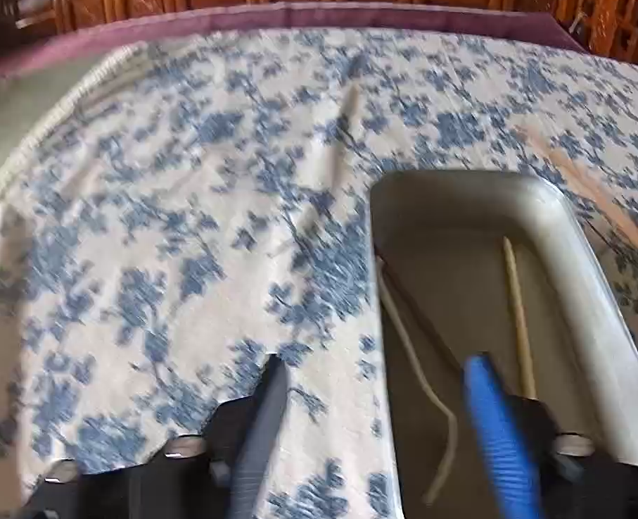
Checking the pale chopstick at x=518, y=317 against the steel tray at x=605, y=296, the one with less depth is the steel tray.
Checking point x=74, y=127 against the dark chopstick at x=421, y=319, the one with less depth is the dark chopstick at x=421, y=319.
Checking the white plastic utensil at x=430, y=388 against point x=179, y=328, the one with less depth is the white plastic utensil at x=430, y=388.
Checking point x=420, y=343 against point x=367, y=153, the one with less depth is point x=420, y=343.
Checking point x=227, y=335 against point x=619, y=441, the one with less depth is point x=619, y=441.
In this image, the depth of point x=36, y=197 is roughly 343 mm.
